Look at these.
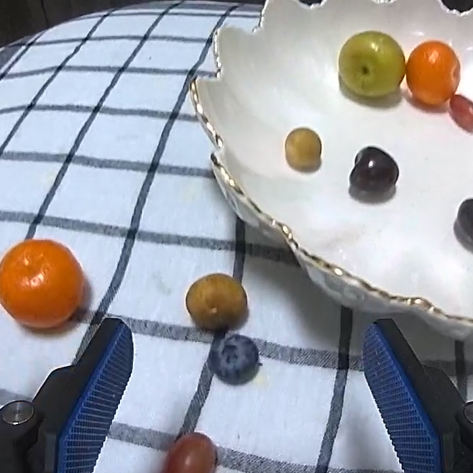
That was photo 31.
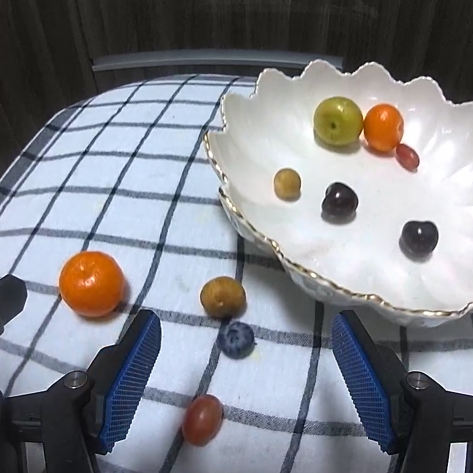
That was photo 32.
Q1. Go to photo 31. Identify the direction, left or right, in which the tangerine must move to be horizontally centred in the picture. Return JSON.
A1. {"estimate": "right"}

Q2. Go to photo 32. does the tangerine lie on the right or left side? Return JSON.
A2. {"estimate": "left"}

